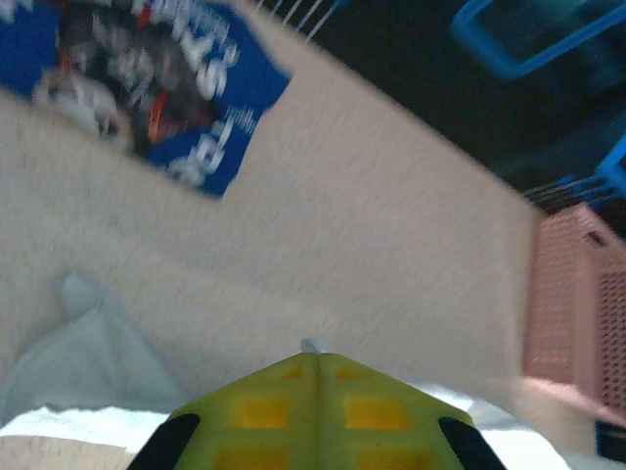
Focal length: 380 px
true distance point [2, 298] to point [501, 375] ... 25.0 in
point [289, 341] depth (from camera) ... 16.0 in
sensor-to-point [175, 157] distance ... 13.5 in
